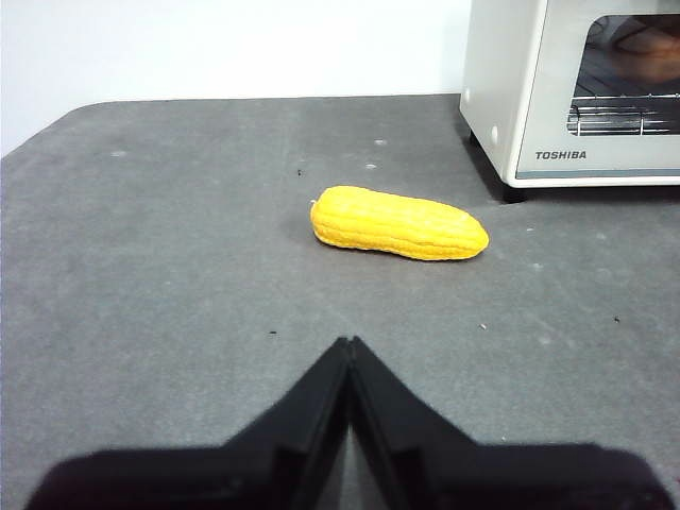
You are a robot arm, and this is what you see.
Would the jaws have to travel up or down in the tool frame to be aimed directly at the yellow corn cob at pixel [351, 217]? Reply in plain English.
To aim directly at the yellow corn cob at pixel [351, 217], the end effector must shift, in its own frame, down.
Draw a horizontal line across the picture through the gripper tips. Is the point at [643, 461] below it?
Yes.
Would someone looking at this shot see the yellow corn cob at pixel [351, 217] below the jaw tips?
No.
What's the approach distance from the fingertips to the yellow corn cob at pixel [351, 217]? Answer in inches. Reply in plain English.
The along-axis distance from the fingertips to the yellow corn cob at pixel [351, 217] works out to 9 in.
